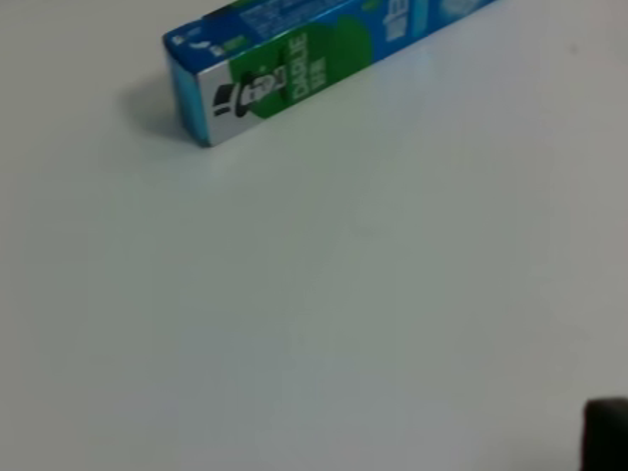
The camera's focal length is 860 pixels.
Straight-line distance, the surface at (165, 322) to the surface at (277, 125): 14.3 cm.
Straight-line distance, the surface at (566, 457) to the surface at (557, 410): 2.1 cm.
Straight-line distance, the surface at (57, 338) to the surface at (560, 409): 22.6 cm.
